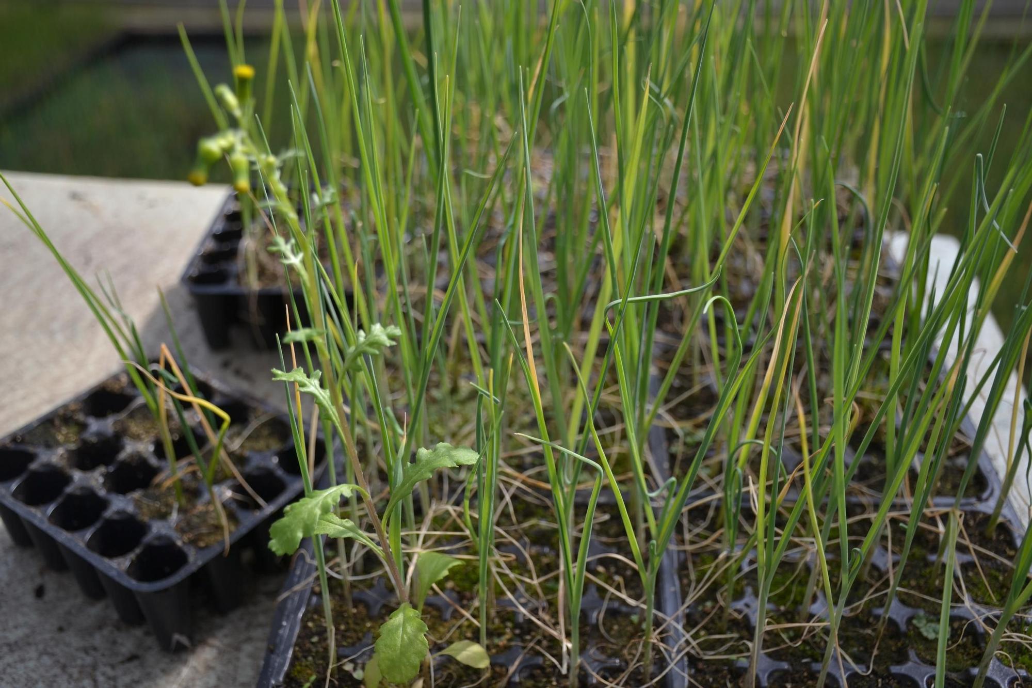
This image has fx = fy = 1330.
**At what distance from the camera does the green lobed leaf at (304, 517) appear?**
660 mm

